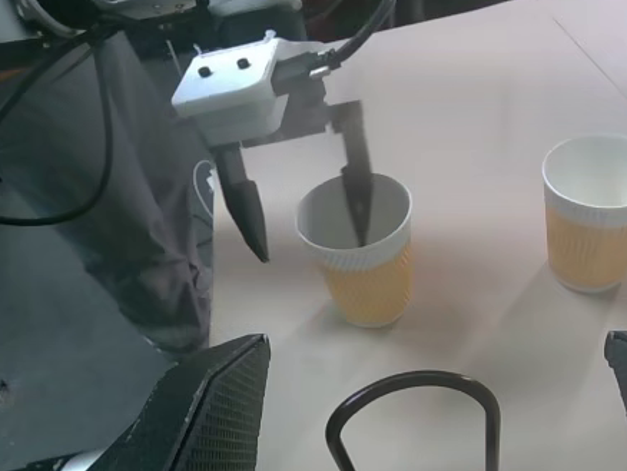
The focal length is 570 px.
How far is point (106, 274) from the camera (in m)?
1.066
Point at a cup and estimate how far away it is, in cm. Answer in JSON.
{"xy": [603, 178], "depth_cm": 36.5}
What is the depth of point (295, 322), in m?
0.402
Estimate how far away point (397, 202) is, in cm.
34.4
